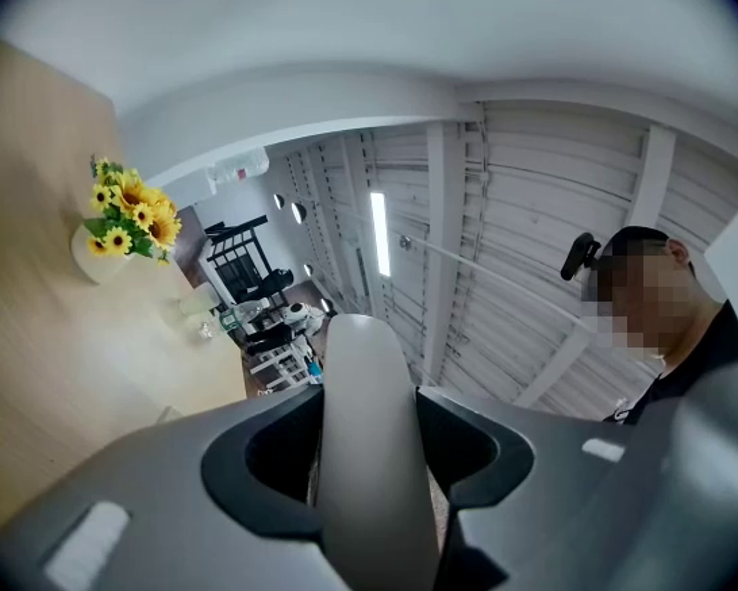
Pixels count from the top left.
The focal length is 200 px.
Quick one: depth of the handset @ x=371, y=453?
Roughly 70 millimetres

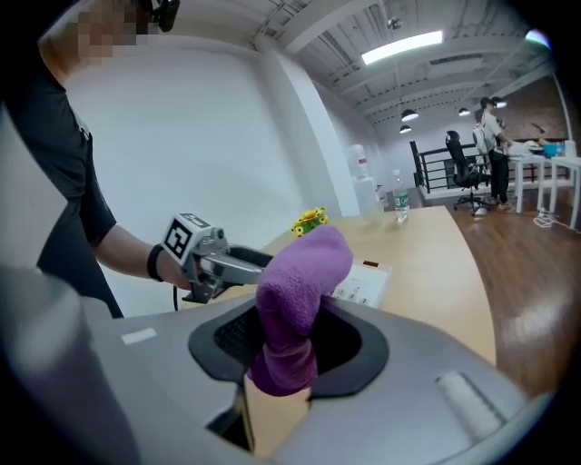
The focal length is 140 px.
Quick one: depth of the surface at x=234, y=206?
Roughly 815 millimetres

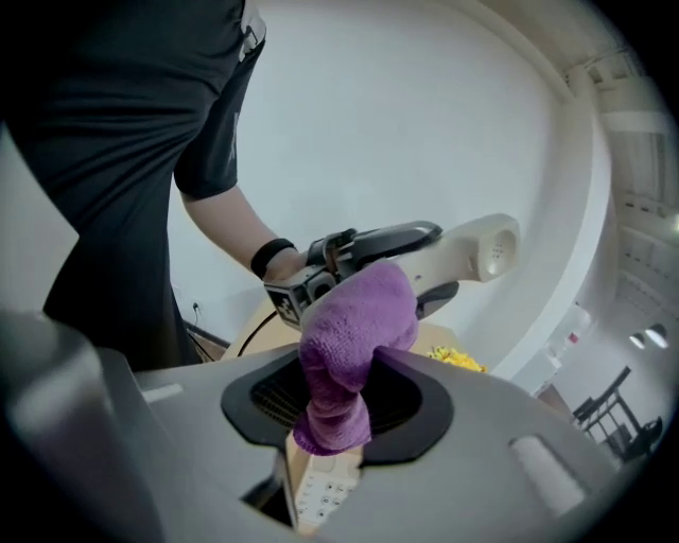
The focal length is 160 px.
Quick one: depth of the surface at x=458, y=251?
Roughly 111 millimetres

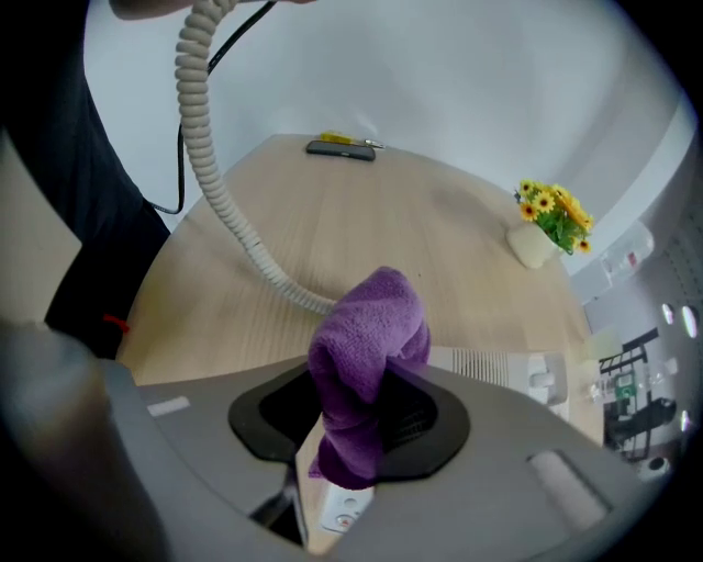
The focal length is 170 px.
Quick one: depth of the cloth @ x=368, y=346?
Roughly 75 millimetres

